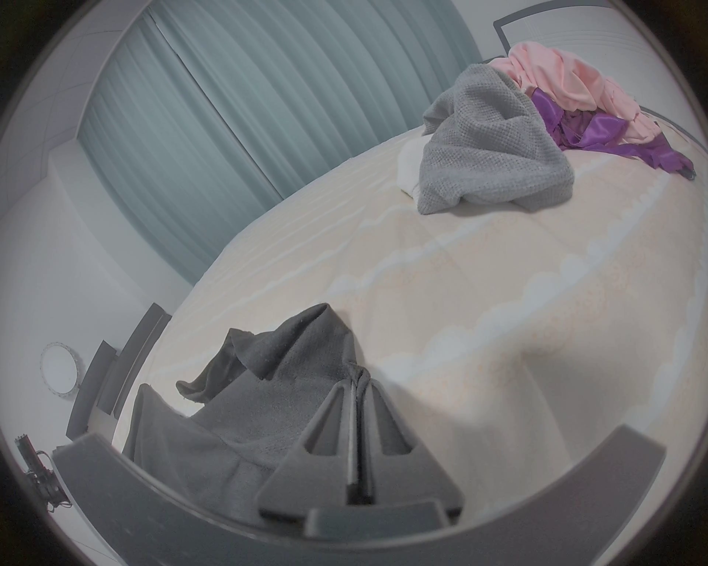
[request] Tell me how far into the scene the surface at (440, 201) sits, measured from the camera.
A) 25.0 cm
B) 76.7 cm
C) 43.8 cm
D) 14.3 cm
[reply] D
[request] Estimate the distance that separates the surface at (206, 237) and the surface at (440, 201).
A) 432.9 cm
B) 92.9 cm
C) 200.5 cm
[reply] C
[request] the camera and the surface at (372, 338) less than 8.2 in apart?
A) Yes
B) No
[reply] A
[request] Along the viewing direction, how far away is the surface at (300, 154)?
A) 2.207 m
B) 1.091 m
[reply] B
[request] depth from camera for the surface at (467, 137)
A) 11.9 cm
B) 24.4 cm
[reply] A
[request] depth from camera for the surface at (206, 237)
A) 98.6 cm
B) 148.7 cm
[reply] B
